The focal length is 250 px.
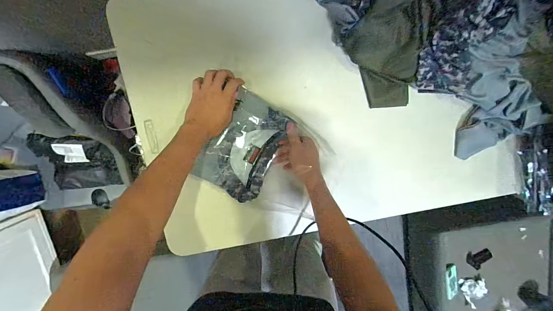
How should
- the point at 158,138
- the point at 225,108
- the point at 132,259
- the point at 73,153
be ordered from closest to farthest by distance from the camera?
the point at 132,259
the point at 225,108
the point at 158,138
the point at 73,153

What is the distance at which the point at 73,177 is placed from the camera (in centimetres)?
106.8

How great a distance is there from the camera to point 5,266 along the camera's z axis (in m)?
0.877

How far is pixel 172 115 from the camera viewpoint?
1.900 ft

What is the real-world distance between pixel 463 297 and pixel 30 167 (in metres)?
1.931

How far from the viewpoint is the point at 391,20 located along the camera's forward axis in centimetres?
48.0

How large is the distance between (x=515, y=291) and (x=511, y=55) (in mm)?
1280

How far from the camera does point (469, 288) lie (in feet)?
3.805

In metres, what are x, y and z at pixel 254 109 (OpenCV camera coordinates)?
(-0.048, -0.098, 0.546)

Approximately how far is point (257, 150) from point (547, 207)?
670 millimetres

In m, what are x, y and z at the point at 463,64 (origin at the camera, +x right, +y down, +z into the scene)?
(0.380, -0.186, 0.516)

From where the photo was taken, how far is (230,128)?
541 mm

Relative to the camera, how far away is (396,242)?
1430 mm

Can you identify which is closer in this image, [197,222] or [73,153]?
[197,222]

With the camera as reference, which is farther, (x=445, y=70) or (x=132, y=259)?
(x=445, y=70)

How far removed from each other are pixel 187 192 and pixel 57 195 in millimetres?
870

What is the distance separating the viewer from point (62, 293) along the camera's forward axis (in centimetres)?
24.0

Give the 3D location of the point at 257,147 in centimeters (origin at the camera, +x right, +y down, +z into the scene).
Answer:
(-4.1, -1.8, 55.4)

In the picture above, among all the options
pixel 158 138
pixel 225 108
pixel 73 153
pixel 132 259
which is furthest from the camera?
pixel 73 153

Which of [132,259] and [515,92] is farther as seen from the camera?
[515,92]

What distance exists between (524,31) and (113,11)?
2.772 feet

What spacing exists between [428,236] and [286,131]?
3.506 ft

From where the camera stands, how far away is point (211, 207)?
1.960 ft
